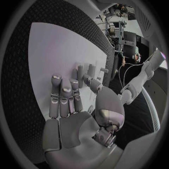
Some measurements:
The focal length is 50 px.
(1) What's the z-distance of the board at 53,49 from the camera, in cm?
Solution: about 8 cm
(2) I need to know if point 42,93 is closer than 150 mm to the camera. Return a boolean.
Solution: true
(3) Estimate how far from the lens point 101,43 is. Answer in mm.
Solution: about 215 mm
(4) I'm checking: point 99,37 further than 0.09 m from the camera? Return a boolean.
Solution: true
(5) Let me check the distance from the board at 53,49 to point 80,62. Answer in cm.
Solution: about 9 cm
